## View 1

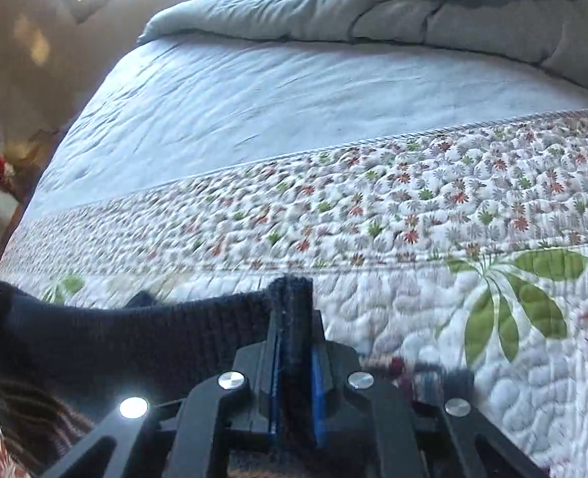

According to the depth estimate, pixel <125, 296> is 35.6 cm from the camera.
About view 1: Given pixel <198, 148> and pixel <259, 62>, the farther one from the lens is pixel <259, 62>.
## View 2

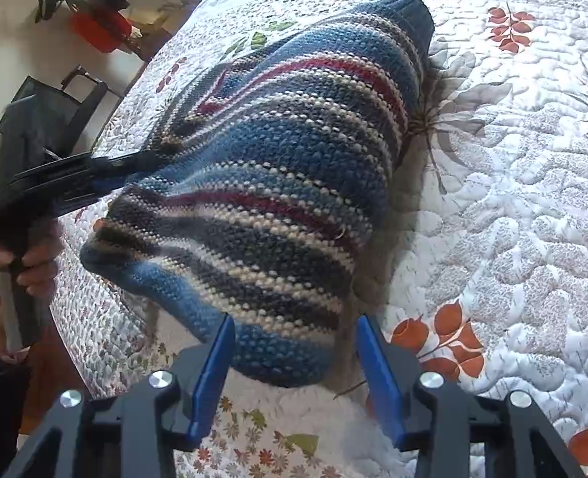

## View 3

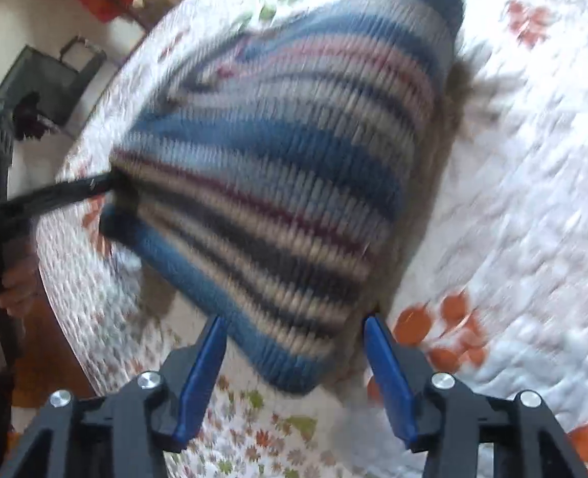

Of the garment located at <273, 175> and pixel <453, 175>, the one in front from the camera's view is the garment located at <273, 175>.
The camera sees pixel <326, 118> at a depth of 14.0 cm.
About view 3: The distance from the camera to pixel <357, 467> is 16.1 cm.
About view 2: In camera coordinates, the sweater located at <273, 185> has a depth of 14.5 cm.
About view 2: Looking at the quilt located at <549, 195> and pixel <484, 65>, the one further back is pixel <484, 65>.
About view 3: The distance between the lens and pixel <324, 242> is 14.1 cm.
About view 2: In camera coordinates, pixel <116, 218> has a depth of 24.1 cm.
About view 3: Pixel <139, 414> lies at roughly 6.4 cm from the camera.
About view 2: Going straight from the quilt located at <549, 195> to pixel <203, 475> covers 33.5 cm.
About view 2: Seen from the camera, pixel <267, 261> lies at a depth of 14.4 cm.
